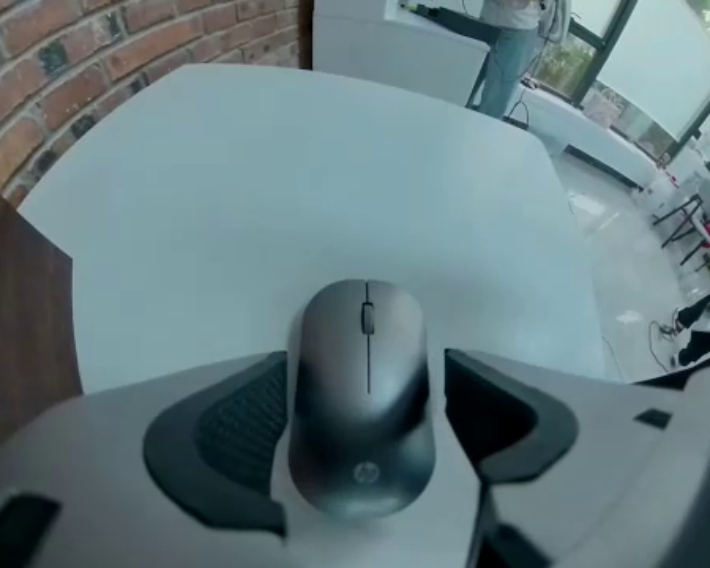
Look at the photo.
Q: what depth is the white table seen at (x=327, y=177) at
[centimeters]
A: 17.1 cm.
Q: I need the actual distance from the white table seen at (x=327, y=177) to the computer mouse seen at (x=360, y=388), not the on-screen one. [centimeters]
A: 14.9 cm.
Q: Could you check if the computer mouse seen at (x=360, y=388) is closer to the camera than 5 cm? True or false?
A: False.
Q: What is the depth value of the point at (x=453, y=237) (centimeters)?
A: 15.8 cm.
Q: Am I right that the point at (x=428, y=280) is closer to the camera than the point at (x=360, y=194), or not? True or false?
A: True.
